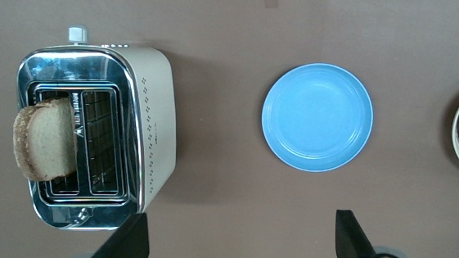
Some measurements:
Input: Is the blue plate located at (x=317, y=111) closer to the image's left edge than to its right edge?
Output: no
Input: If a grasp were aimed at the exact centre of this view, on which side of the blue plate located at (x=317, y=111) would the gripper close, right or left?
Output: left
